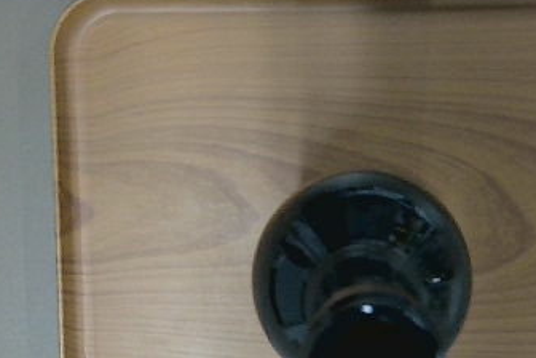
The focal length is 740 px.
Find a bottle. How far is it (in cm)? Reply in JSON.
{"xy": [382, 338], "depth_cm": 17.7}
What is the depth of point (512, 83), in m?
0.387
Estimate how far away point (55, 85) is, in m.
0.384
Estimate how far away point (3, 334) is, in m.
0.401
